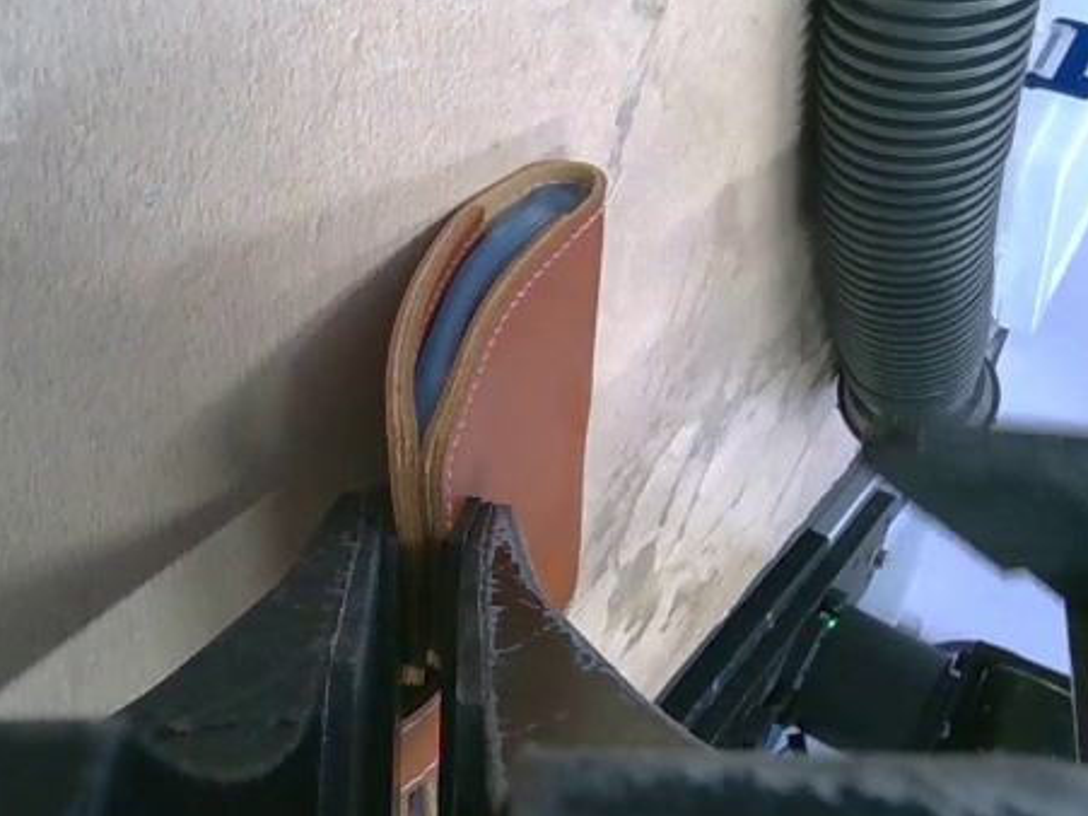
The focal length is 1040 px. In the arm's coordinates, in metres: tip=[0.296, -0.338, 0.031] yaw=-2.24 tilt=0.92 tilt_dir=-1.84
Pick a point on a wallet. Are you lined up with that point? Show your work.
Wallet: pixel (490, 348)
Spot straight below the gripper: (328, 459)
Offset right in the picture ~ 0.015 m
Offset up in the picture ~ 0.021 m
Picture right, in the arm's axes = (cos(yaw), sin(yaw)) = (cos(-2.24), sin(-2.24)) = (-0.620, -0.784)
Picture up, in the arm's axes = (-sin(yaw), cos(yaw)) = (0.784, -0.620)
Move = offset right * picture right + offset up * picture up = 0.015 * (-0.620, -0.784) + 0.021 * (0.784, -0.620) = (0.007, -0.025) m
New position = tip + move = (0.296, -0.338) + (0.007, -0.025) = (0.303, -0.363) m
Length of the move = sqrt(0.007**2 + (-0.025)**2) = 0.026 m
Lined up (within 0.02 m)? 0.026 >= 0.02, so no
